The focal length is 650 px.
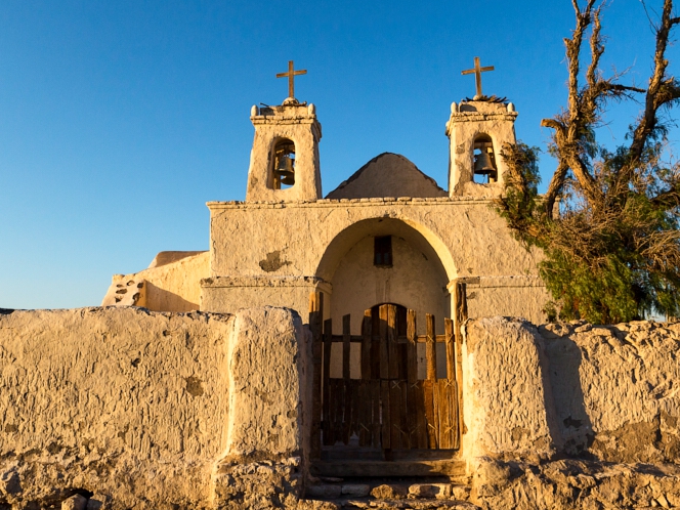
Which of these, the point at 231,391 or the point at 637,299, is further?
the point at 637,299

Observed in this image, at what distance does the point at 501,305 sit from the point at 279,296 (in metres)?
3.74

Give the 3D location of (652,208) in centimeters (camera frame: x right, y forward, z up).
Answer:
(441, 875, 66)

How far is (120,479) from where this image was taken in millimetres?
5307

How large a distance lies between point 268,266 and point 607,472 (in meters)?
7.34

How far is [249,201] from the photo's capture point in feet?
38.6

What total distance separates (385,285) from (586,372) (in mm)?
7333

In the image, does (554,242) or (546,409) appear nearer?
(546,409)

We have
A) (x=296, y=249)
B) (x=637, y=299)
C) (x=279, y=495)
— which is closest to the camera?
(x=279, y=495)

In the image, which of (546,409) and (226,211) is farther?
(226,211)

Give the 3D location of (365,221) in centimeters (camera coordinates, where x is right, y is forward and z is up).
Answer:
(46, 1150, 59)

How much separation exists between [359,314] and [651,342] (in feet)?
24.6

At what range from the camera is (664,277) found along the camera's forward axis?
27.8 feet

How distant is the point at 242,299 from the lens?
36.5ft

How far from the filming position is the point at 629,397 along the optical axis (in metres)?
5.28

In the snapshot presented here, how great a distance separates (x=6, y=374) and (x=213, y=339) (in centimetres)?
168

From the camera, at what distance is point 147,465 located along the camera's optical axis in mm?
5329

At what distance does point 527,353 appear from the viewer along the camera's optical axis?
5319 mm

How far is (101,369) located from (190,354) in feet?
2.37

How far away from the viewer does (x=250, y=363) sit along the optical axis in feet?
17.7

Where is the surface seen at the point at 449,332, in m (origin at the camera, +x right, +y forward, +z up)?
(1.04, 6.11, -0.74)

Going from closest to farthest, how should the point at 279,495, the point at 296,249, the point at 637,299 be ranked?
the point at 279,495, the point at 637,299, the point at 296,249

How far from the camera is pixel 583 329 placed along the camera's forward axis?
5554mm
